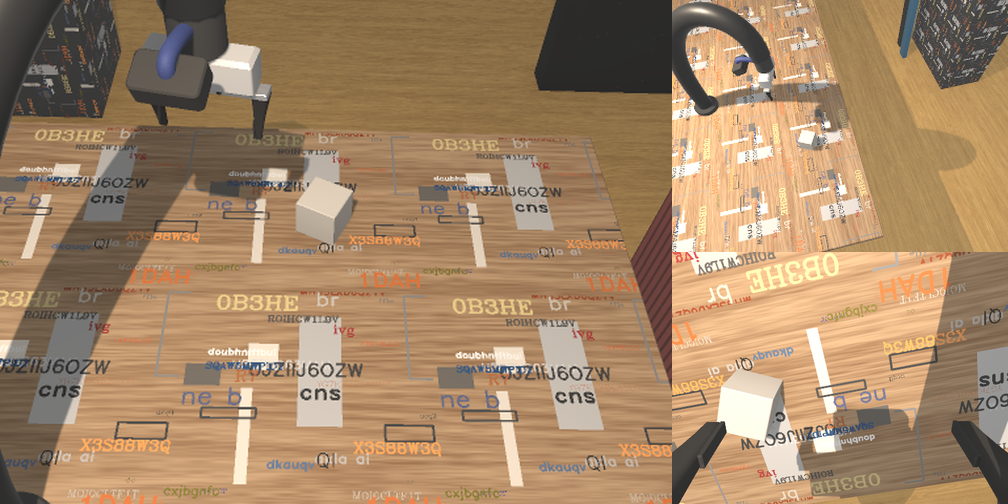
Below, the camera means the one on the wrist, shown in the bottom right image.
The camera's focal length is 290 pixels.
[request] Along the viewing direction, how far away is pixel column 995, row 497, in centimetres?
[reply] About 130.1 cm
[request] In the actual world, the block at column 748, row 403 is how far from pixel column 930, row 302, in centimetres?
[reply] About 19.7 cm
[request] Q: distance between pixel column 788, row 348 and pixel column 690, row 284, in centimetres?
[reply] About 10.9 cm
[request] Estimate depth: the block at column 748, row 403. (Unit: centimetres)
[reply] About 27.5 cm
